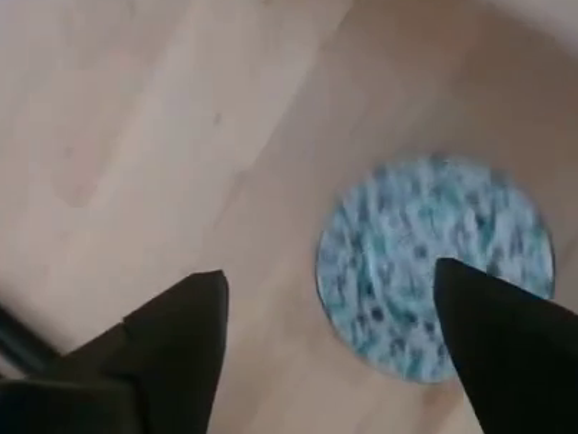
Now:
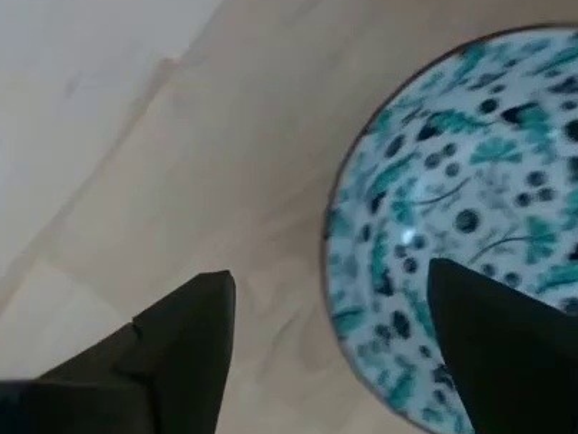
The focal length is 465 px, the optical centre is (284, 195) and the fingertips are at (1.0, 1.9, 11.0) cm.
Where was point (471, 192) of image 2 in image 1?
[420, 235]
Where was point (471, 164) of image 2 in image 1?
[419, 216]
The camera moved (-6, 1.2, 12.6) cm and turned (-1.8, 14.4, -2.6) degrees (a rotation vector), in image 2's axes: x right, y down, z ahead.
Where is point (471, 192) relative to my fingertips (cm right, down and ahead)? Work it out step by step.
In image 1: (420, 235)
Lens distortion: small
Corrected for the turn = (420, 235) rotated by (1.8, -14.4, 2.6) degrees = (298, 222)
Shift in x = 298 − 471 = -173 px
Pixels from centre = 298 − 284 = 14 px
Depth = (focal length × move right − pixels from centre × move ahead) ÷ shift = (465 × (-6) − 14 × 12.6) ÷ (-173) = (-2790 − 176.4) ÷ (-173) = -2966.4 ÷ (-173) = 17.1 cm
Right of the camera = (x − centre x) × depth ÷ focal length = (471 − 284) × 17.1 ÷ 465 = 6.9 cm
Down from the camera = (y − centre y) × depth ÷ focal length = (192 − 195) × 17.1 ÷ 465 = -0.1 cm
Offset = (right, down, depth) − fingertips = (6.9, -0.1, 17.1) − (1.0, 1.9, 11.0) = (5.9, -2.0, 6.1) cm
Would closing now pinch that exact spot? no
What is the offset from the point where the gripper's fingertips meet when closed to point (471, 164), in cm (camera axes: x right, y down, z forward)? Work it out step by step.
In image 1: (419, 216)
Lens distortion: small
Corrected for the turn = (419, 216) rotated by (1.8, -14.4, 2.6) degrees = (298, 204)
Shift in x = 298 − 471 = -173 px
Pixels from centre = 298 − 284 = 14 px
Depth = (focal length × move right − pixels from centre × move ahead) ÷ shift = (465 × (-6) − 14 × 12.6) ÷ (-173) = (-2790 − 176.4) ÷ (-173) = -2966.4 ÷ (-173) = 17.1 cm
Right of the camera = (x − centre x) × depth ÷ focal length = (471 − 284) × 17.1 ÷ 465 = 6.9 cm
Down from the camera = (y − centre y) × depth ÷ focal length = (164 − 195) × 17.1 ÷ 465 = -1.1 cm
Offset = (right, down, depth) − fingertips = (6.9, -1.1, 17.1) − (1.0, 1.9, 11.0) = (5.9, -3.0, 6.1) cm
Would closing now pinch that exact spot? no
